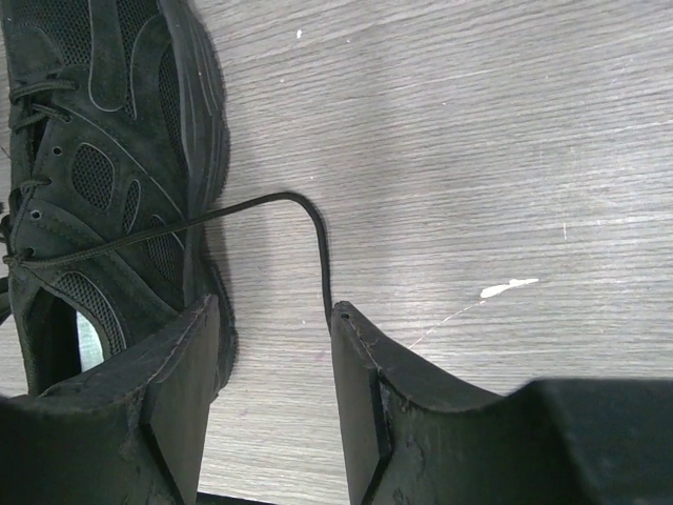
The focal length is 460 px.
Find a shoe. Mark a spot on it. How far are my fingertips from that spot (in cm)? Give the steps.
Where the fingertips would meet: pixel (272, 305), depth ≈ 14.9 cm
Shoe: pixel (120, 141), depth ≈ 21.0 cm
Ahead = object depth − fingertip depth = 21.0 − 14.9 = 6.1 cm
Right of the fingertips ≈ -7.2 cm
Down from the fingertips ≈ -6.9 cm
Straight-line distance = √(ahead² + right² + down²) = √(6.1² + (-7.2)² + (-6.9)²) = 11.7 cm
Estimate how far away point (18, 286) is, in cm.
21.4
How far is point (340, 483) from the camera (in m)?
0.289
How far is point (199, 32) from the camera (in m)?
0.242
